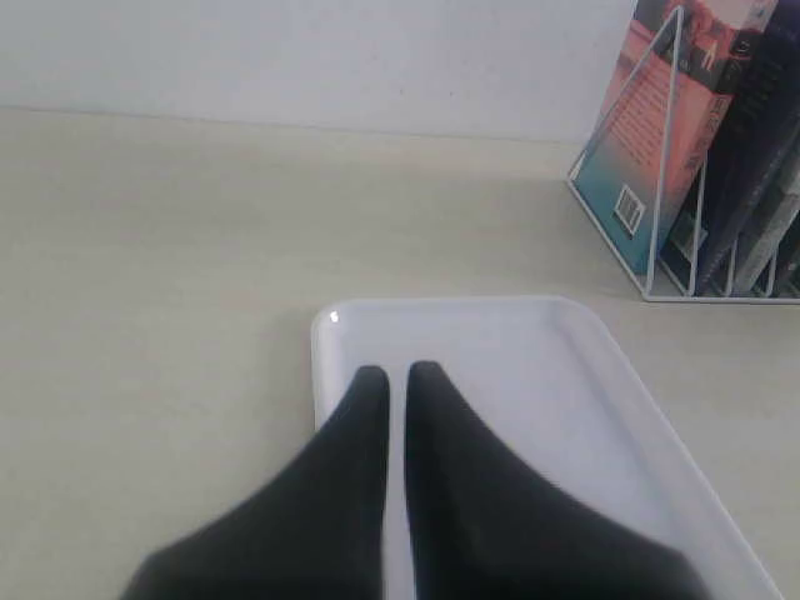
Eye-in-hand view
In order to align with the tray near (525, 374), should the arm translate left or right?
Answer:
right
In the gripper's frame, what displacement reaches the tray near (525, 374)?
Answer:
right: 7.7 cm, down: 12.1 cm, forward: 23.3 cm
